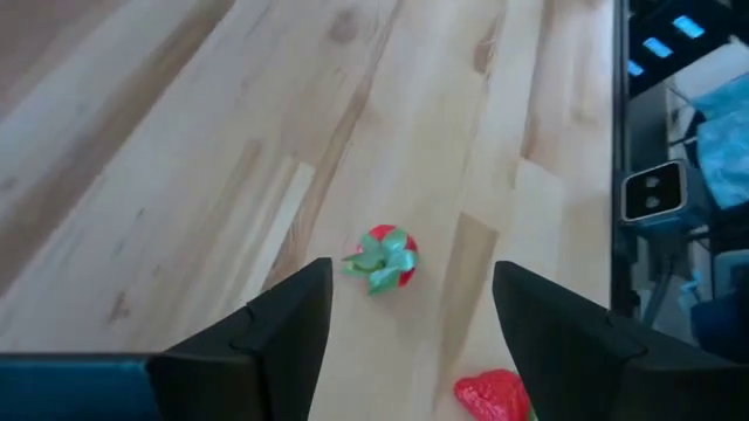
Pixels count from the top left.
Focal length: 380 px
> Tell me the gap between the fingertips and the red toy strawberry @ [383, 261]. Measure in cm. Reply in plain English.
About 7.5 cm from the red toy strawberry @ [383, 261].
